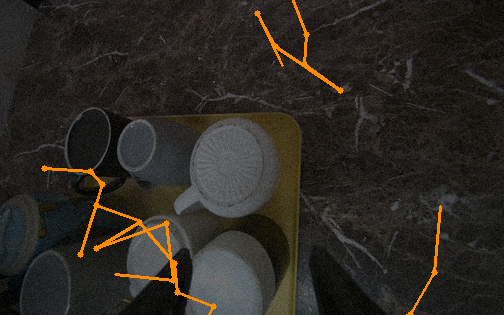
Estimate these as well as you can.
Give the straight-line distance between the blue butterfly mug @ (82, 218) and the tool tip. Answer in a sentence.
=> The gap between the jaw tips and the blue butterfly mug @ (82, 218) is about 26.7cm.
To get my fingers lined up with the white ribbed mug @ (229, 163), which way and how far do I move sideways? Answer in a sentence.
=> The sideways correction needed to align the end effector with the white ribbed mug @ (229, 163) is 1.9cm to the left.
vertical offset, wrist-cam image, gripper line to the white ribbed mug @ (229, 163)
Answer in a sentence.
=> In the eye-in-hand camera, the up/down gap between the gripper's aim and the white ribbed mug @ (229, 163) is 0.7cm up.
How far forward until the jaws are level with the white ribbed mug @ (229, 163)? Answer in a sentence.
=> Only counting the approach direction, the white ribbed mug @ (229, 163) is forward of the fingertip plane by 8.4cm.
